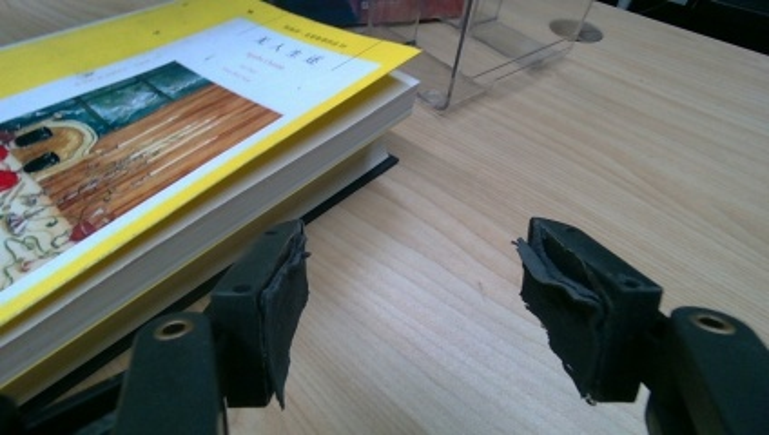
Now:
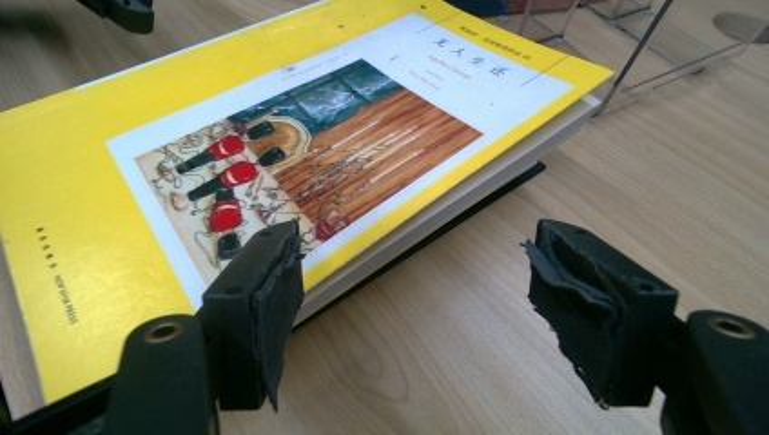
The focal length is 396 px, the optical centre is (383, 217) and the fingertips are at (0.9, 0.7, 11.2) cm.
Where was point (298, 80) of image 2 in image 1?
[95, 84]
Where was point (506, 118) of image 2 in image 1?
[310, 99]
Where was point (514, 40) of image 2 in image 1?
[334, 33]
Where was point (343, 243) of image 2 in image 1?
[99, 241]
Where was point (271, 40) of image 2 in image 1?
[70, 48]
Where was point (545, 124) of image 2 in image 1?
[349, 101]
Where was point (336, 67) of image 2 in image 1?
[143, 70]
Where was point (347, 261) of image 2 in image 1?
[96, 261]
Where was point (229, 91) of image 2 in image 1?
[3, 99]
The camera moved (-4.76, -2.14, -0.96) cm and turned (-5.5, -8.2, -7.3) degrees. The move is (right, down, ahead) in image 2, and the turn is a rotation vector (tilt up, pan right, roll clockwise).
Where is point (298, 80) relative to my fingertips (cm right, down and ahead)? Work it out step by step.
In image 1: (95, 84)
Lens distortion: small
Without the rotation = (95, 84) rotated by (5.5, 8.2, 7.3) degrees = (185, 23)
Parallax in x = 185 - 298 = -113 px
Pixels from centre = 185 - 383 = -198 px
Depth = (focal length * move right - pixels from centre * move ahead) / parallax = (396 * (-4.76) - (-198) * (-0.96)) / (-113) = (-1884.96 - 190.08) / (-113) = -2075.04 / (-113) = 18.4 cm
Right of the camera = (x - centre x) * depth / focal length = (298 - 383) * 18.4 / 396 = -3.9 cm
Down from the camera = (y - centre y) * depth / focal length = (80 - 217) * 18.4 / 396 = -6.4 cm
Offset = (right, down, depth) - fingertips = (-3.9, -6.4, 18.4) - (0.9, 0.7, 11.2) = (-4.8, -7.1, 7.2) cm
Between the fingers? no
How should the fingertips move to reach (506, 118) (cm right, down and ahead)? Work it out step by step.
In image 1: (310, 99)
Lens distortion: small
Without the rotation = (310, 99) rotated by (5.5, 8.2, 7.3) degrees = (384, 53)
Parallax in x = 384 - 506 = -122 px
Pixels from centre = 384 - 383 = 1 px
Depth = (focal length * move right - pixels from centre * move ahead) / parallax = (396 * (-4.76) - 1 * (-0.96)) / (-122) = (-1884.96 - (-0.96)) / (-122) = -1884 / (-122) = 15.4 cm
Right of the camera = (x - centre x) * depth / focal length = (506 - 383) * 15.4 / 396 = 4.8 cm
Down from the camera = (y - centre y) * depth / focal length = (118 - 217) * 15.4 / 396 = -3.9 cm
Offset = (right, down, depth) - fingertips = (4.8, -3.9, 15.4) - (0.9, 0.7, 11.2) = (3.9, -4.6, 4.2) cm
Between the fingers? no
